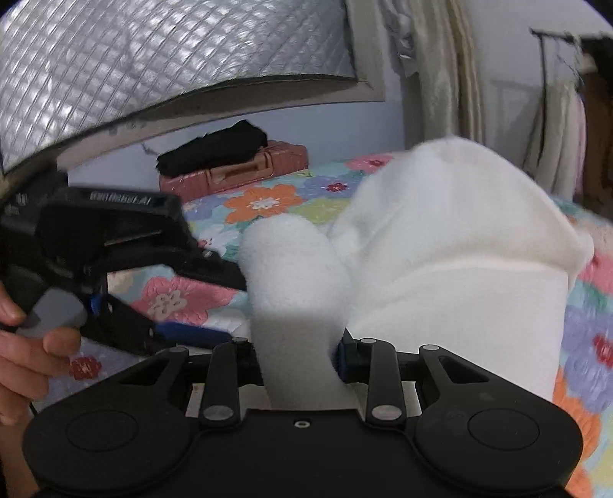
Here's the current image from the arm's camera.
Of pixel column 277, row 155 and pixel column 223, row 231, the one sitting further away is pixel column 277, row 155.
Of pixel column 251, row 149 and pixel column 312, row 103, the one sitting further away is pixel column 312, row 103.
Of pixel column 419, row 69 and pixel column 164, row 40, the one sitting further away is pixel column 419, row 69.
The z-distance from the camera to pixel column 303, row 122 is 1.03 metres.
